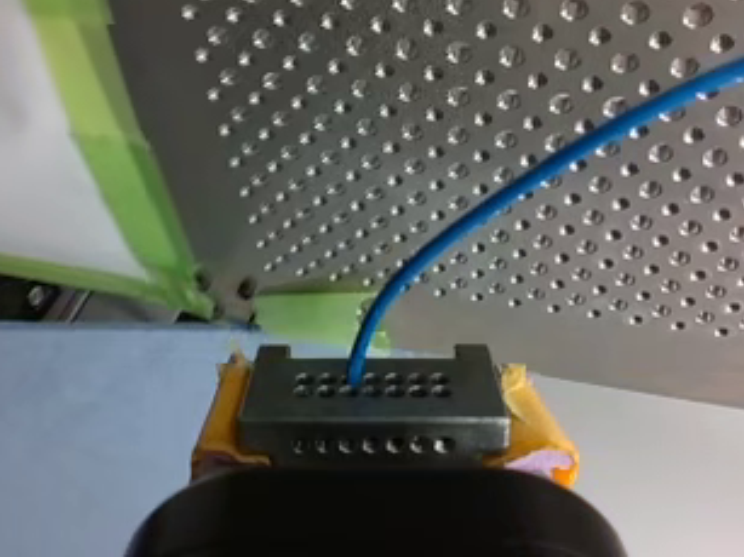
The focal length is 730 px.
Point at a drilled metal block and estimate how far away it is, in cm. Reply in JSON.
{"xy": [422, 415], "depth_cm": 10.9}
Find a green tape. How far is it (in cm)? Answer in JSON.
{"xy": [316, 318], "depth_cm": 43.9}
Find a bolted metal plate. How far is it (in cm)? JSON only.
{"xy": [350, 100], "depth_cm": 31.2}
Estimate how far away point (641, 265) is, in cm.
34.0
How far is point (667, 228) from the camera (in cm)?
31.9
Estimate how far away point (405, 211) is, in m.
0.355
